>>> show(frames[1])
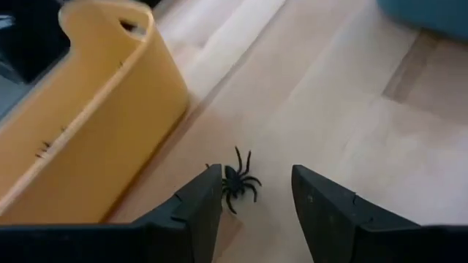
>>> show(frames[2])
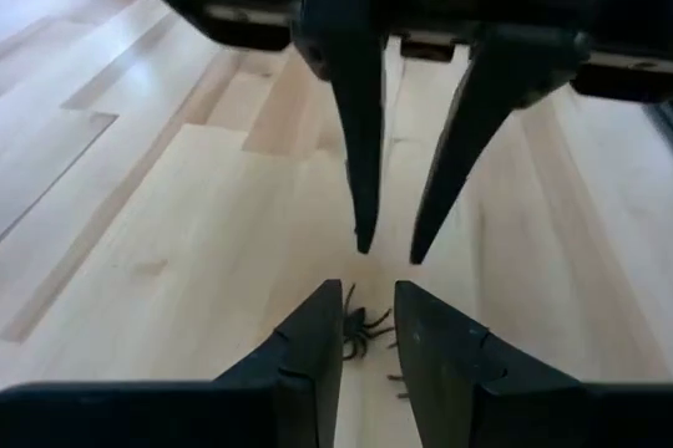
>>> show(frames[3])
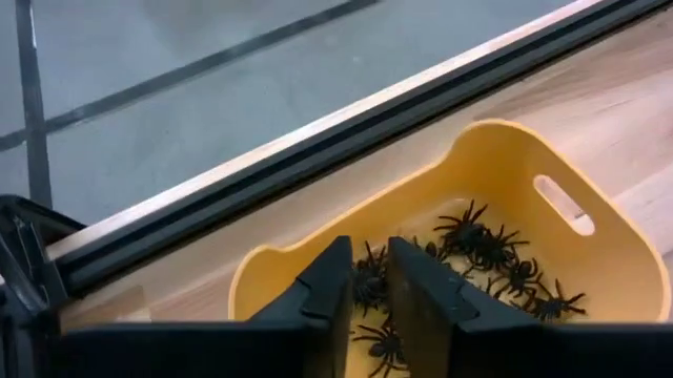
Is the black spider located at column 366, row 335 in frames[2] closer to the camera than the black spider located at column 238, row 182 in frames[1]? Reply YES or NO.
NO
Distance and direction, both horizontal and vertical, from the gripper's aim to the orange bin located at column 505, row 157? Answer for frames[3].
right 3 inches, up 1 inch
